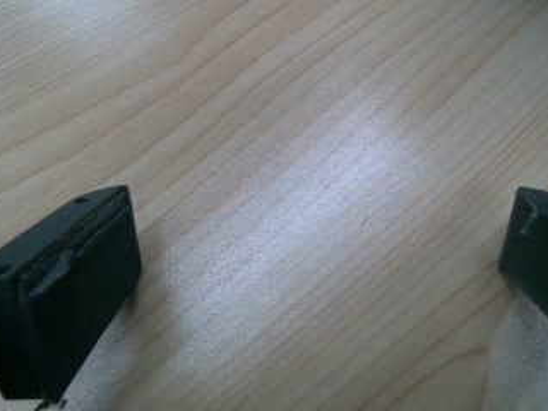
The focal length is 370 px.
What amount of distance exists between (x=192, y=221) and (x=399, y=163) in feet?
0.202

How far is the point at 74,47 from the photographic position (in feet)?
0.422

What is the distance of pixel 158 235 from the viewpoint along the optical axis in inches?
4.01

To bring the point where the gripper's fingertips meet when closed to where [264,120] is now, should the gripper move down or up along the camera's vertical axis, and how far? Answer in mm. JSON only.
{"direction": "up", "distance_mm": 28}

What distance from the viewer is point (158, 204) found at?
4.14 inches

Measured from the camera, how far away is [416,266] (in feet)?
0.314

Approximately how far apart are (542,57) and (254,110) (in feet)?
0.330

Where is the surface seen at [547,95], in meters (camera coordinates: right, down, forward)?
(0.089, -0.036, 0.115)

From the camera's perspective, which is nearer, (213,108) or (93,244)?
(93,244)

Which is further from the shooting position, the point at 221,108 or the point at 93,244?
the point at 221,108

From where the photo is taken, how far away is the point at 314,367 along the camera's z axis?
87 millimetres

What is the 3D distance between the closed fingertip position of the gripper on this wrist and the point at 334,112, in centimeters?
3.1

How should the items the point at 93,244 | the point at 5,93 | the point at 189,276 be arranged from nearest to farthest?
the point at 93,244
the point at 189,276
the point at 5,93

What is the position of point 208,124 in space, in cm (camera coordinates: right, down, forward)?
(-2.0, -2.5, 11.5)

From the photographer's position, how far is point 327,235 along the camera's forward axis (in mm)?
100

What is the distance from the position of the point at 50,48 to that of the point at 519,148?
0.155 meters

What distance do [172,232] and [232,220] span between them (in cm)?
1.6

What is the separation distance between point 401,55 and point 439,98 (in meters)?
0.020

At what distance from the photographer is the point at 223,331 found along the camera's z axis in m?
0.092

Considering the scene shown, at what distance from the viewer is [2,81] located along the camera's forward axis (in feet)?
0.406

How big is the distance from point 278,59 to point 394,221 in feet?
0.217

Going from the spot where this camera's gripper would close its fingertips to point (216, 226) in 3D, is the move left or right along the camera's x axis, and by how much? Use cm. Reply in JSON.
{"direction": "left", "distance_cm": 3.2}

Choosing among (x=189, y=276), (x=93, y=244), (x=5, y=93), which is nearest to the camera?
(x=93, y=244)

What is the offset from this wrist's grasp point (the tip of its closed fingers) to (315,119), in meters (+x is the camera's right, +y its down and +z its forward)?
(-0.004, -0.029, 0.004)

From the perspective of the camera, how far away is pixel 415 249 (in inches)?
3.83

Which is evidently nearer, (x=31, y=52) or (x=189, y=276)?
(x=189, y=276)

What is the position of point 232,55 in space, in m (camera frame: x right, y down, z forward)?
(-0.014, -0.050, 0.125)
